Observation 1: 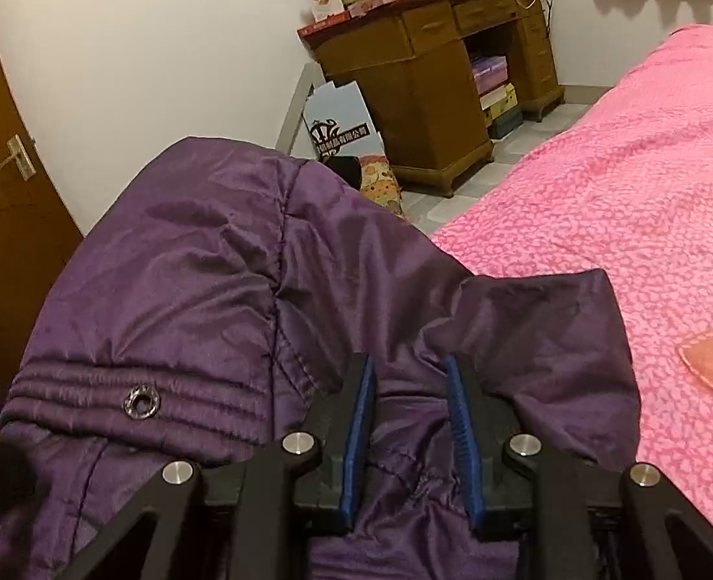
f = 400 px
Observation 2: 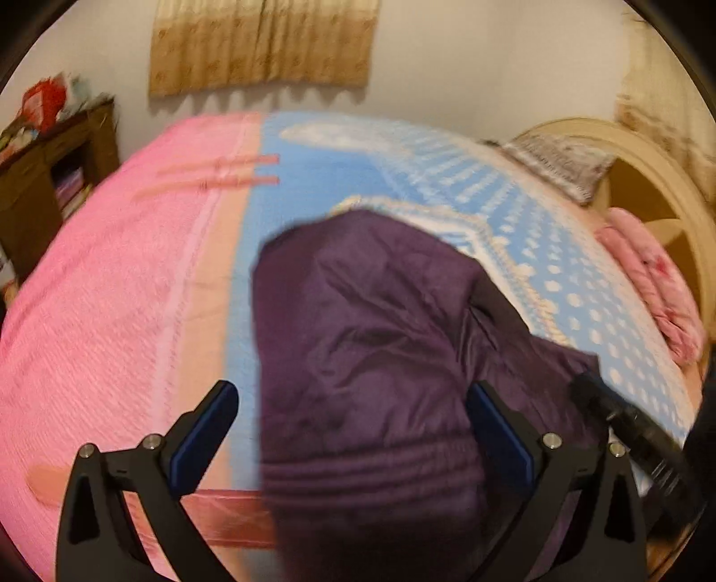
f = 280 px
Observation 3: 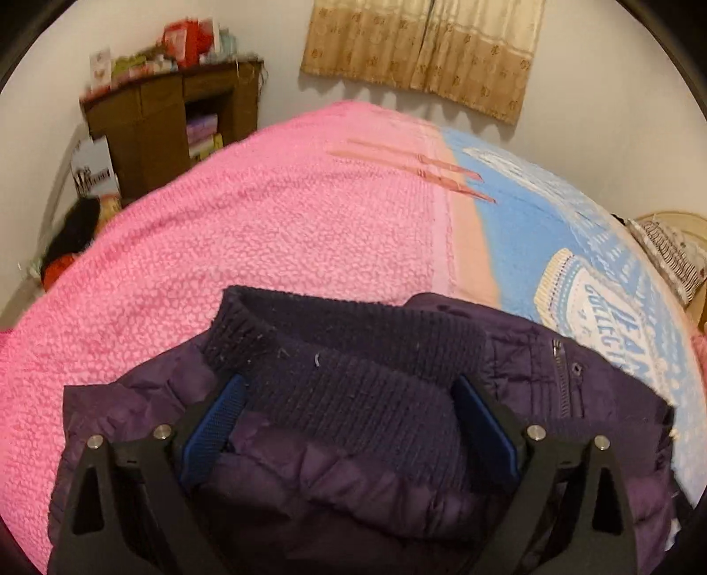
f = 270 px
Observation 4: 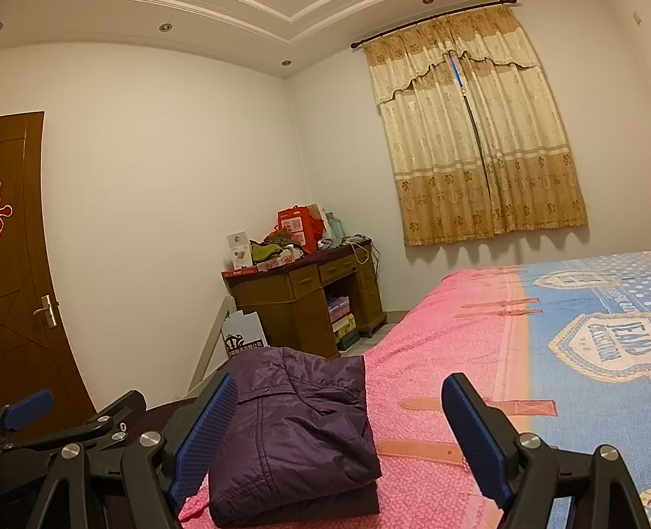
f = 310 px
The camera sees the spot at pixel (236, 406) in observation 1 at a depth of 111 mm.
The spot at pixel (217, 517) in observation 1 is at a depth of 69 mm.
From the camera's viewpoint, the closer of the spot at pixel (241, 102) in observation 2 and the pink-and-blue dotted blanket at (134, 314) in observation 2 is the pink-and-blue dotted blanket at (134, 314) in observation 2.
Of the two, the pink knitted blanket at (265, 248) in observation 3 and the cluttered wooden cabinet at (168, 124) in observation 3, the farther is the cluttered wooden cabinet.
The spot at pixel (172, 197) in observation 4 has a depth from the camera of 1803 mm.
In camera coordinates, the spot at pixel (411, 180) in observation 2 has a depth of 567 mm.
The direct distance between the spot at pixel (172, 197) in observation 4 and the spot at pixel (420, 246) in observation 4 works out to 1912 mm.
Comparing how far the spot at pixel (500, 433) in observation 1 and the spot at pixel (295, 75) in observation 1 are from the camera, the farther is the spot at pixel (295, 75) in observation 1.
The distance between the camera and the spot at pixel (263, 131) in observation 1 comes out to 1540 mm.
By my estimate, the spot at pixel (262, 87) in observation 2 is 1332 mm from the camera.
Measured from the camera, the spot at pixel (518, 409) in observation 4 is 382 mm away.
